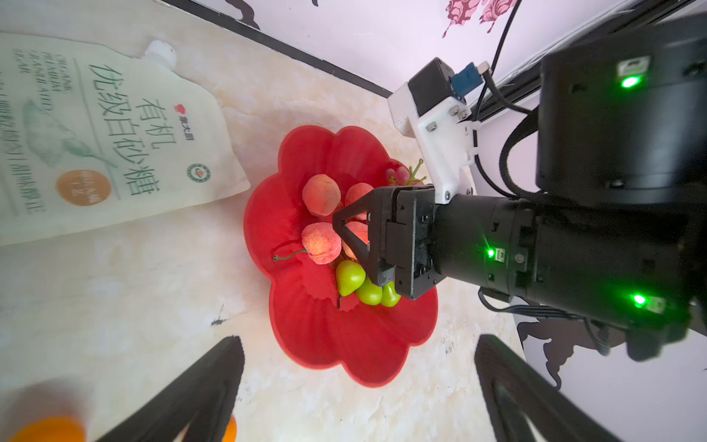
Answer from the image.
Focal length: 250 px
Estimate how far from the lens the white pouch seen at [114, 133] is. (in cm) 18.4cm
camera image wise should i go up or down to be aiming at the white pouch seen at [114, 133] Up
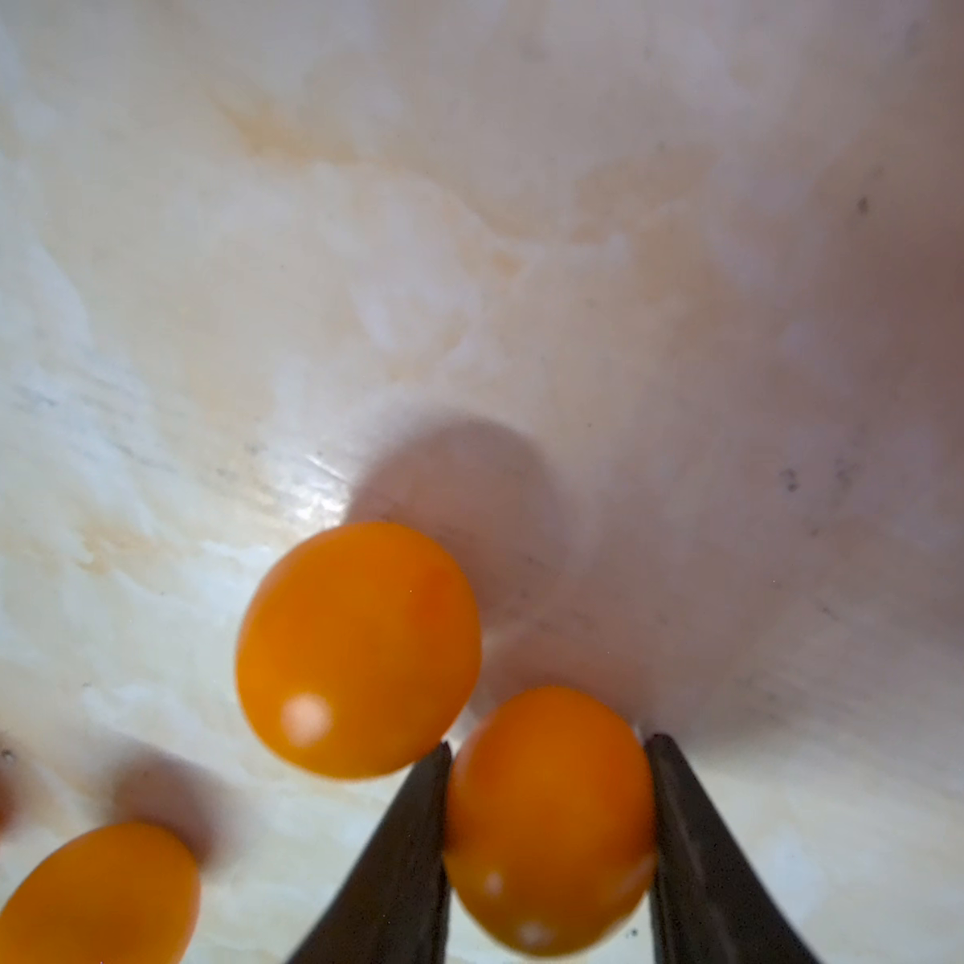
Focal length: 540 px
Estimate how far from the lens the orange tangerine seen at [552, 817] is. (in cm) 7.1cm
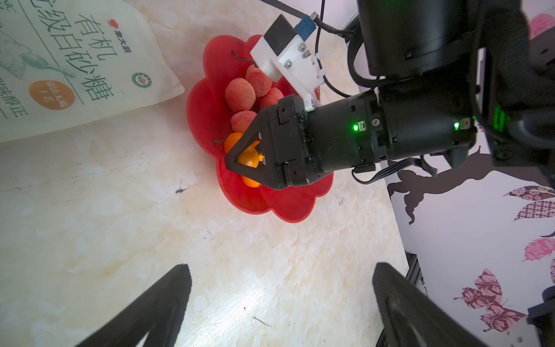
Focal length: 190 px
Estimate how far from the lens the white printed pouch seen at [60, 60] is. (in cm) 17.0cm
